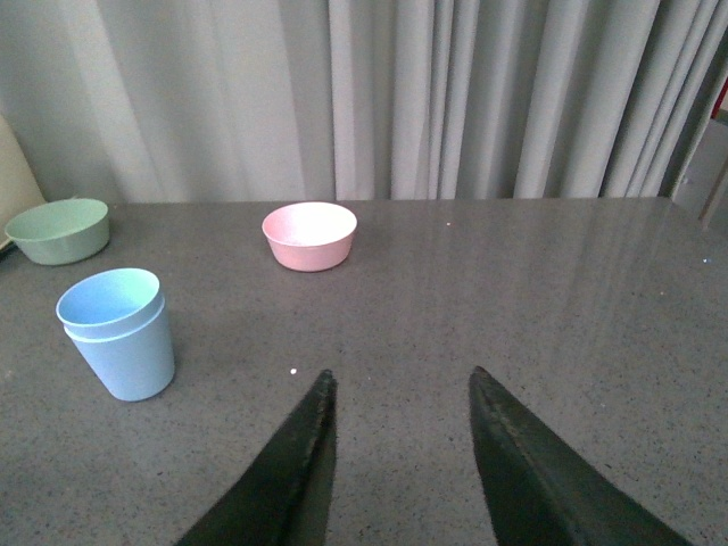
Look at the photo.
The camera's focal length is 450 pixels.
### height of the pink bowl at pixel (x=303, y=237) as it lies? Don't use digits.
Four centimetres.

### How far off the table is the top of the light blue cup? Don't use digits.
Nine centimetres.

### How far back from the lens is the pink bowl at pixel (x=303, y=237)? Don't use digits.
Sixty-three centimetres.

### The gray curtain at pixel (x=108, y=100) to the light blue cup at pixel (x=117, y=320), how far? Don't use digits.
Forty-six centimetres.

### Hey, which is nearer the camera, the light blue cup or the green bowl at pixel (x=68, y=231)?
The light blue cup.

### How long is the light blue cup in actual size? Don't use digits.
Eleven centimetres.

